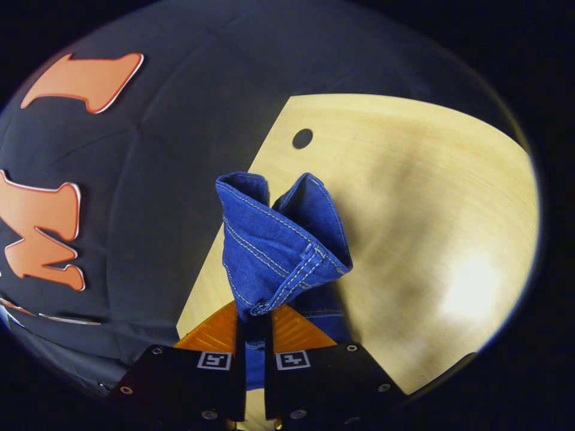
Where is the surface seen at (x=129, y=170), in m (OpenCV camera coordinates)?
(-0.313, -0.109, 0.280)

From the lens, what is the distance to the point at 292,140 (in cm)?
41.5

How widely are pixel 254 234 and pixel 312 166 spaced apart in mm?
282

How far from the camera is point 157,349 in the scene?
0.049 metres

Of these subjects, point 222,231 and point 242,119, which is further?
point 222,231

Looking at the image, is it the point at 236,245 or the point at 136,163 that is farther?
the point at 136,163

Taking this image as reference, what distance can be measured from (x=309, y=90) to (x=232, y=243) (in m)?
0.568

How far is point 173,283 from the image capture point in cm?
53.0

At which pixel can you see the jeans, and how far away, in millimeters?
(285,239), 100 millimeters

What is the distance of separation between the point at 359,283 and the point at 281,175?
0.291 meters

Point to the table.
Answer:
[435, 179]

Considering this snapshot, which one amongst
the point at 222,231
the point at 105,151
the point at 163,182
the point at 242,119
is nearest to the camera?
the point at 105,151

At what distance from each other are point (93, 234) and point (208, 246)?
351mm

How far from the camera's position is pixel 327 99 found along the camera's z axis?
366 mm

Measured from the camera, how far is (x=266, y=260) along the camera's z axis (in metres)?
0.103

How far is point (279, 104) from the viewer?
45.7cm

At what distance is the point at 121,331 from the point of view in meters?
0.447

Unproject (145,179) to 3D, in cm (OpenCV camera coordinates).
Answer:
(-29.4, -9.2, 31.7)

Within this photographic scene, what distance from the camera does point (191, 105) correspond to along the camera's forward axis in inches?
11.86
